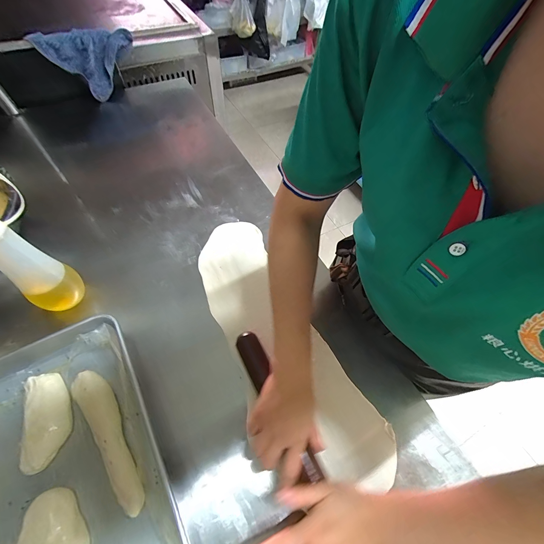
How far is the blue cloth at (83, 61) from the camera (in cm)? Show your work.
Opposite edges: (25, 39), (132, 39)
Physical size ≈ 33.9 cm
Apparent size = 132 - 25 = 107 px
Focal length ≈ 270 px
Distance from the camera = focal length * physical size / apparent size = 270 * 33.9 / 107 = 85.5 cm
